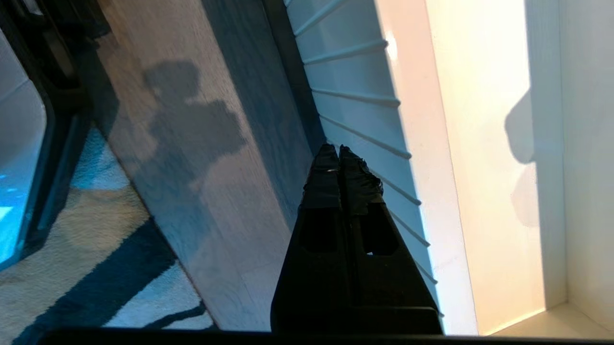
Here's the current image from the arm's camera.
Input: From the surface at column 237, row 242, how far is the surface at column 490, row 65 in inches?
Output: 18.7 inches
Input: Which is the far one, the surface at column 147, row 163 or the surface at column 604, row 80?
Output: the surface at column 147, row 163
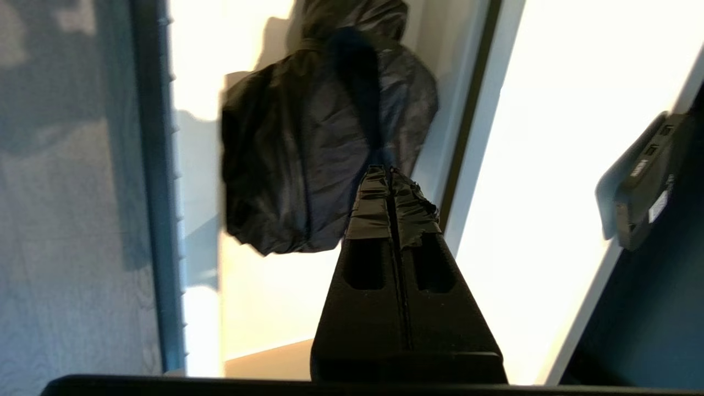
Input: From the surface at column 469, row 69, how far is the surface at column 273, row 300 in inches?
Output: 11.4 inches
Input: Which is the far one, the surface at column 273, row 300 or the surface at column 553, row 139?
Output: the surface at column 273, row 300
